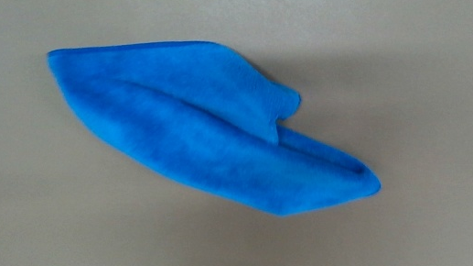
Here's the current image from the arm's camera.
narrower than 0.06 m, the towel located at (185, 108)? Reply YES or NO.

NO

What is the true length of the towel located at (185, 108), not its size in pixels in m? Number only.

0.31

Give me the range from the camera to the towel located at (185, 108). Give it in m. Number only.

0.35

